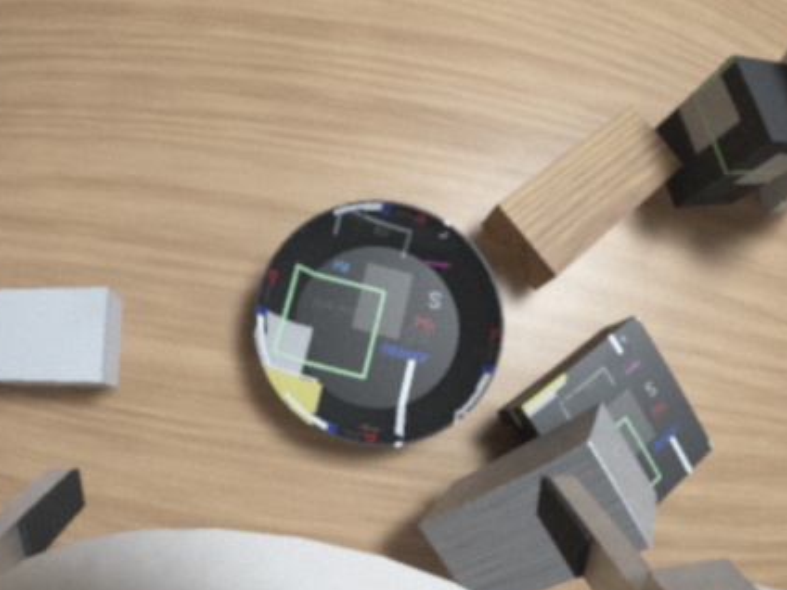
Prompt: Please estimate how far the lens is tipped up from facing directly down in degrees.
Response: 17°

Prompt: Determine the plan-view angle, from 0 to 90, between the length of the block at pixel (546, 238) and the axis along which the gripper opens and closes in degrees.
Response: 39°

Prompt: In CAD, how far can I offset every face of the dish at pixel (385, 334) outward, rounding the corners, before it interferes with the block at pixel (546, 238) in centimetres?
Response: 1.9 cm

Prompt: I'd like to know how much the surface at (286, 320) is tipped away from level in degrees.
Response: 40°

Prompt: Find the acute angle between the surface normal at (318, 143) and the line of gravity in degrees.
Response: 0°

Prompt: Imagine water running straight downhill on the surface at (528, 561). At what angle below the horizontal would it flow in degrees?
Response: 43°

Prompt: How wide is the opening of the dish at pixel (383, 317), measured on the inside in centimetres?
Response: 10.0 cm

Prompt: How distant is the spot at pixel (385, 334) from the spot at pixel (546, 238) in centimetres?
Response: 8.1 cm

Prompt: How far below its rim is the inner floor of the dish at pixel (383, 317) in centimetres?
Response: 1.5 cm

